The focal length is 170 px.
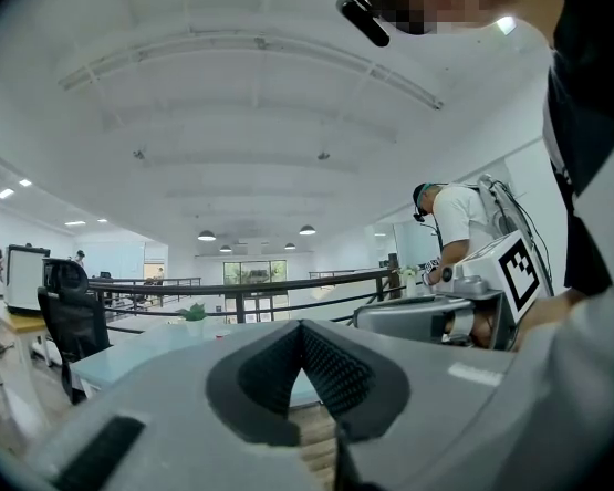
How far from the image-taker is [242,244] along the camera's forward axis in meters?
6.956

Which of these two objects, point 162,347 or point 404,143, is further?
point 404,143

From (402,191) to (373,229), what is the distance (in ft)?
5.493

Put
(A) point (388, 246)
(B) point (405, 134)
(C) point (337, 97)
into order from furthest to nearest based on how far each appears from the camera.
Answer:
(A) point (388, 246) > (B) point (405, 134) > (C) point (337, 97)

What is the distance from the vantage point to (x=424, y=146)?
8.244 ft

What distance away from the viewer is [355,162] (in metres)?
4.068

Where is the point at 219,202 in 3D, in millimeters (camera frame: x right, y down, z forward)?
(-2973, -1454, 5171)

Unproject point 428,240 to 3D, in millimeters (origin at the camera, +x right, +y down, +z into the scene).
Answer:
(3603, -128, 4387)

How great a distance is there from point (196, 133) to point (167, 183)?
217.1cm

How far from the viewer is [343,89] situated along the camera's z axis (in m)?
2.004

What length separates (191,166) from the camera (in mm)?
3309

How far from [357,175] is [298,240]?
394.8cm

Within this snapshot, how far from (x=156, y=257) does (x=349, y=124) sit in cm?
697.5

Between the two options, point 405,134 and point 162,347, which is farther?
point 405,134

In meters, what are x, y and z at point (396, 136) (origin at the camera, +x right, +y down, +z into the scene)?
(1.970, -2.341, 3.010)

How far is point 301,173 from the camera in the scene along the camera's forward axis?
4.349m

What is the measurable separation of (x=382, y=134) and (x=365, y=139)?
17.17 inches

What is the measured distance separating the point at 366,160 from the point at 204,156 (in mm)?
4063

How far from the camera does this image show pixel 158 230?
404.5 cm

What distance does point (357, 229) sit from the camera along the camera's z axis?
16.280ft

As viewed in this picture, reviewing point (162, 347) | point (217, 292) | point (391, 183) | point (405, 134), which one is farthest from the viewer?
point (391, 183)

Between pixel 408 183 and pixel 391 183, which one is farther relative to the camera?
pixel 391 183

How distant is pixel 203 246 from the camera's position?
6662mm
